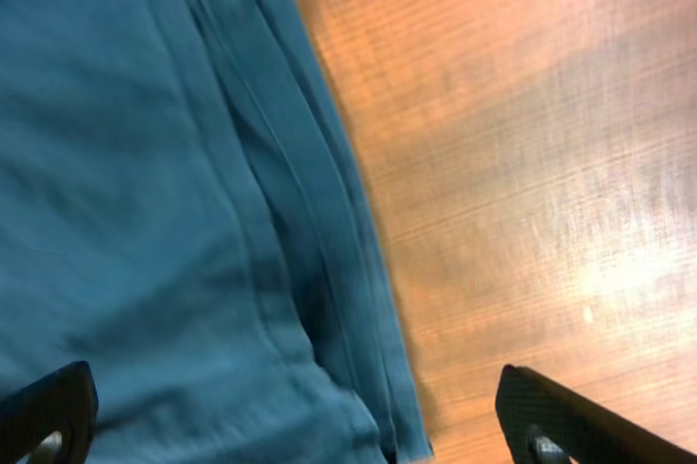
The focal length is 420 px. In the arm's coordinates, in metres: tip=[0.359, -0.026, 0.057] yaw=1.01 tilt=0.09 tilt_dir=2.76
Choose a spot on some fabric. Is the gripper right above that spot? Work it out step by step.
Fabric: at (136, 233)
Spot straight below the gripper: (309, 264)
Offset right in the image ≈ -0.065 m
Offset up in the image ≈ 0.011 m
Image right, in the arm's axes = (cos(yaw), sin(yaw)) = (cos(1.01), sin(1.01)) = (0.532, 0.847)
Image up, in the arm's axes = (-sin(yaw), cos(yaw)) = (-0.847, 0.532)
Move = offset right · image right + offset up · image up = -0.065 · (0.532, 0.847) + 0.011 · (-0.847, 0.532) = (-0.044, -0.049) m
New position = tip + move = (0.359, -0.026) + (-0.044, -0.049) = (0.315, -0.075) m
Length of the move = √((-0.044)² + (-0.049)²) = 0.066 m
Lined up (within 0.02 m)? 0.066 ≥ 0.02, so no
